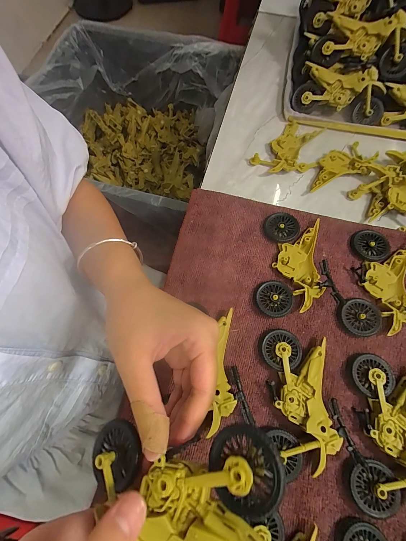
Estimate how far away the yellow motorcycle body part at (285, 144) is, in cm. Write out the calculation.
Edge pixels: (248, 163), (315, 163)
Real span ~ 8.6 cm
Span in pixels = 315 - 248 = 67 px
Focal length ~ 250 px
Depth = focal length * real span / span in pixels = 250 * 8.6 / 67 = 32.1 cm
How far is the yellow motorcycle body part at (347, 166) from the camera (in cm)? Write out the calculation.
Edge pixels: (309, 191), (378, 153)
Real span ~ 9.9 cm
Span in pixels = sqrt((378 - 309)**2 + (191 - 153)**2) = 79 px
Depth = focal length * real span / span in pixels = 250 * 9.9 / 79 = 31.3 cm
